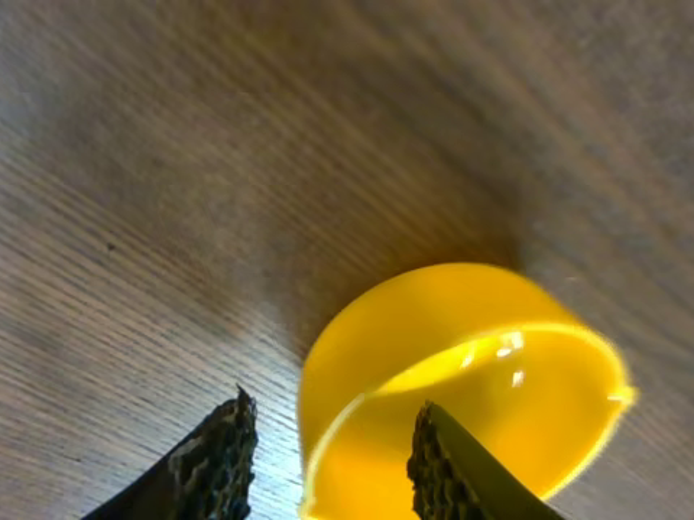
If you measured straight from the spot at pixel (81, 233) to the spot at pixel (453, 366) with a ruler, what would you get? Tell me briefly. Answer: It comes to 8.8 cm.
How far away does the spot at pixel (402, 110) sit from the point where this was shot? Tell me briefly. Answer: It's about 9.6 cm away.
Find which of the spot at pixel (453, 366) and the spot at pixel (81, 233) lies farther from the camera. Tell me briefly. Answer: It would be the spot at pixel (453, 366).
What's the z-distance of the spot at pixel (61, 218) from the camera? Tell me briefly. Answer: The spot at pixel (61, 218) sits about 9.0 cm away.
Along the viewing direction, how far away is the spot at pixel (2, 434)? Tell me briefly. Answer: The spot at pixel (2, 434) sits about 10.5 cm away.
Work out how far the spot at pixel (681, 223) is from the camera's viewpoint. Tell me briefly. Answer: 12.0 cm or so.
